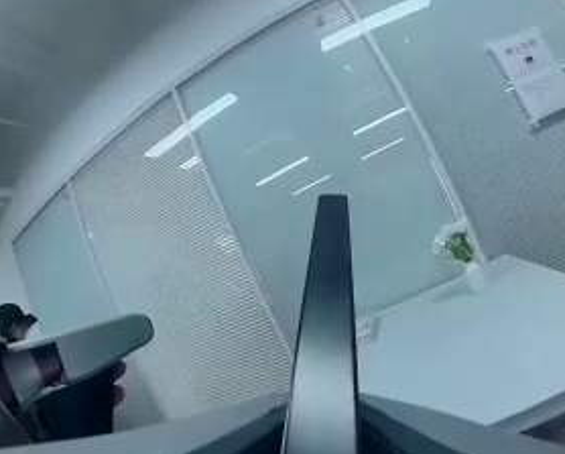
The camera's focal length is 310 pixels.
Query: Between the surface at 100,214 and the surface at 561,304, how far is it?
Result: 2.40 m
Query: Which is nearer to the camera, would you say: the surface at 561,304 or the surface at 242,149?
Result: the surface at 561,304
Query: If I drew a straight line from the surface at 141,100 to the surface at 352,41, how long would it be?
Result: 1.32 m
Query: Distance from the surface at 179,82 to the surface at 242,149?
Result: 0.61 m
Query: Could you estimate how far the surface at 141,100 is from the camera?
Result: 1.83 m
Query: Is the surface at 316,194 nearer to the camera than the surface at 100,214, or the other way round?
Result: the surface at 316,194
